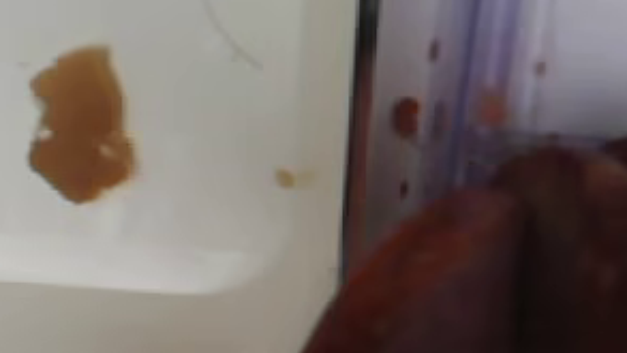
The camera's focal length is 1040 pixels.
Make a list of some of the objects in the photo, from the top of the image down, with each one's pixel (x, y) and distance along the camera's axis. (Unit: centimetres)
- brown food piece: [493, 112]; 15.8 cm
- brown food piece: [405, 114]; 16.0 cm
- brown food piece: [82, 146]; 16.3 cm

